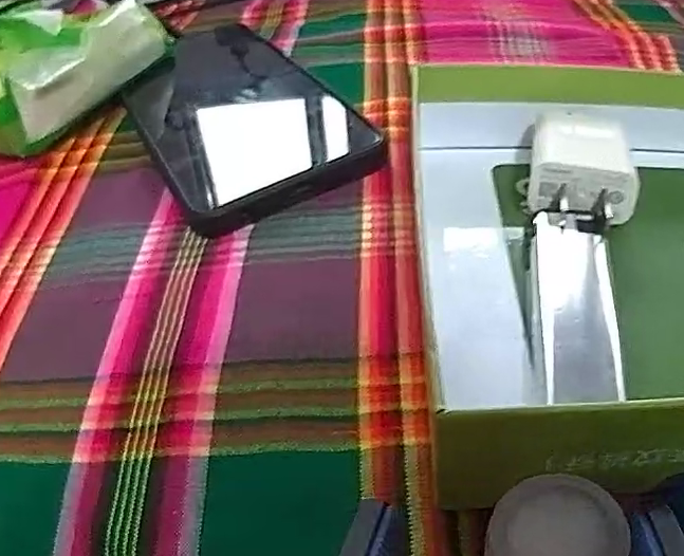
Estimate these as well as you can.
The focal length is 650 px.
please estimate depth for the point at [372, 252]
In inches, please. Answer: 7.7
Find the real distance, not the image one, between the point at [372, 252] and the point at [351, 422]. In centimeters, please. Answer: 6.1
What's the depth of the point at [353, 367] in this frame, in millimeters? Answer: 165
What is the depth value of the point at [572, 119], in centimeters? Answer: 20.5
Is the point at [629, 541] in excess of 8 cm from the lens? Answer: yes
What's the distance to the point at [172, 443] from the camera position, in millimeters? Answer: 154
